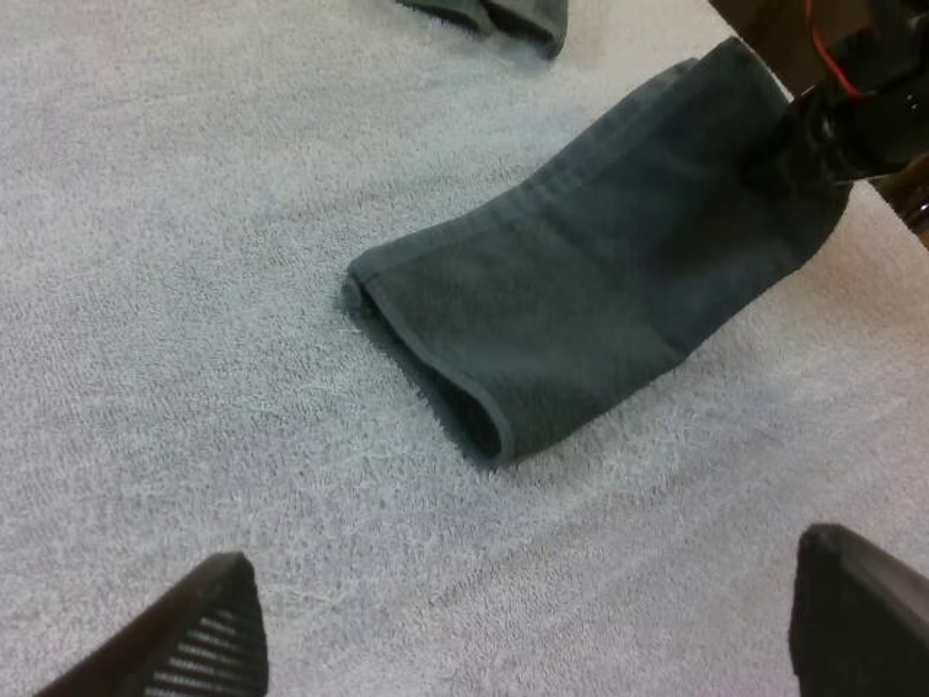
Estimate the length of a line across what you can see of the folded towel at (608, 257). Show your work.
Real size ≈ 12.4 cm
Opposite edges: (549, 162), (676, 365)
Size in the image = sqrt((676 - 549)^2 + (365 - 162)^2) = 239 px
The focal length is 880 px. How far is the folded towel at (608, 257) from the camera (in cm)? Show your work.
Depth = focal length * real size / size in the image = 880 * 12.4 / 239 = 45.7 cm
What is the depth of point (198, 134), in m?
0.408
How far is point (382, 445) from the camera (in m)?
0.354
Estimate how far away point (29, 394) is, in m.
0.317
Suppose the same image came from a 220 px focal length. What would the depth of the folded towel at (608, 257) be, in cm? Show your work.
Depth = focal length * real size / size in the image = 220 * 12.4 / 239 = 11.4 cm
